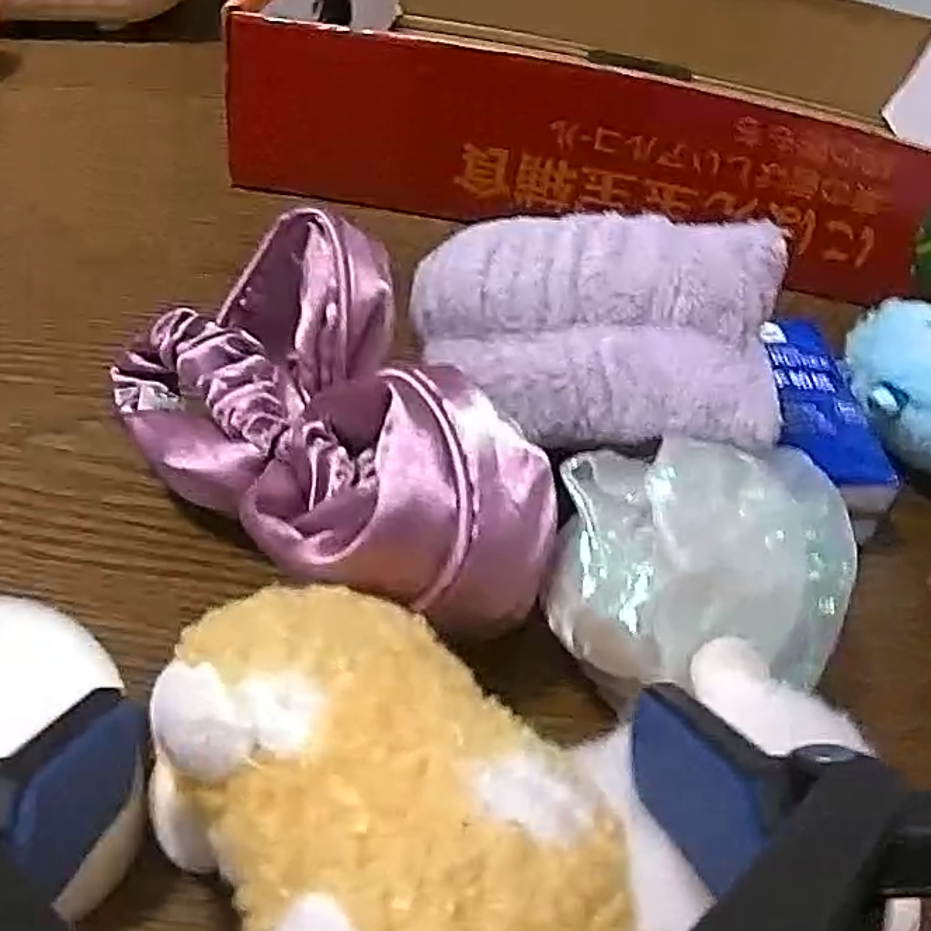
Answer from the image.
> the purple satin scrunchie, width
Approximately 5.4 centimeters.
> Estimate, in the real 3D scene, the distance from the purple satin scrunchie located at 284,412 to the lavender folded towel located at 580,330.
Approximately 6.8 centimeters.
